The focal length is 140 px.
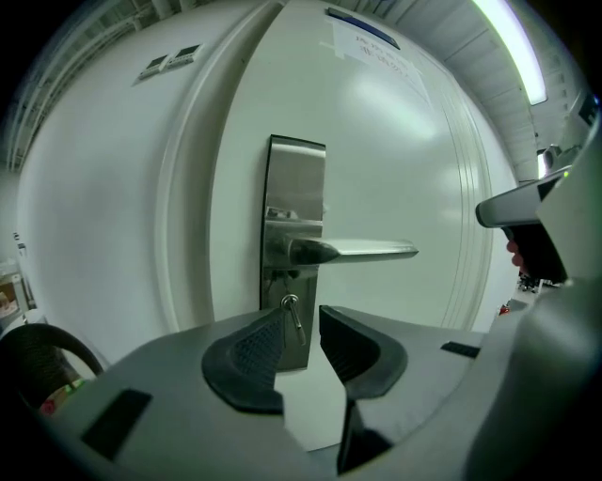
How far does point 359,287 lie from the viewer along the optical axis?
0.634 feet

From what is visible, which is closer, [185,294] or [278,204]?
[278,204]

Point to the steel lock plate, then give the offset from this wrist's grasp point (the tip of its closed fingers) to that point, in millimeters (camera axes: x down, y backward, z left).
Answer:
(294,188), offset (-108, -40, 16)

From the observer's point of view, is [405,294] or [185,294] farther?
[405,294]

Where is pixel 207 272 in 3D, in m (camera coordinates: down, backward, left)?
(0.042, -0.150, 0.114)

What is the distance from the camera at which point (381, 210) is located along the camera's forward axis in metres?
0.192

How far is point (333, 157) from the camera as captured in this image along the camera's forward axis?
0.168 m

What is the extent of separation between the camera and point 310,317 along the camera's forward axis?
0.554 feet

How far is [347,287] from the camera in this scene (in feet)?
0.617

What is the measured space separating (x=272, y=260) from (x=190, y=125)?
0.240 metres

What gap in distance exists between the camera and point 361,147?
0.583 feet

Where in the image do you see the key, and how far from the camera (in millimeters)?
[294,322], 162 millimeters

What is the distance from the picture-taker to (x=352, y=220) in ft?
0.595

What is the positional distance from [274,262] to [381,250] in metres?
0.106

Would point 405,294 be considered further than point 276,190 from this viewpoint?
Yes

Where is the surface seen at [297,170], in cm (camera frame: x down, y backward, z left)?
(-7.6, -15.0, 0.5)

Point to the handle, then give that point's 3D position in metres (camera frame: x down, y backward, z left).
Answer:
(362, 250), at (0.010, -0.109, -0.049)

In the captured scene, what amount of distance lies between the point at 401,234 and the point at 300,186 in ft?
0.593

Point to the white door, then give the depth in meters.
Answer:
[404, 150], 0.202 meters

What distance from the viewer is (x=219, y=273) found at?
0.143 metres

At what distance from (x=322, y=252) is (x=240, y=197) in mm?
106
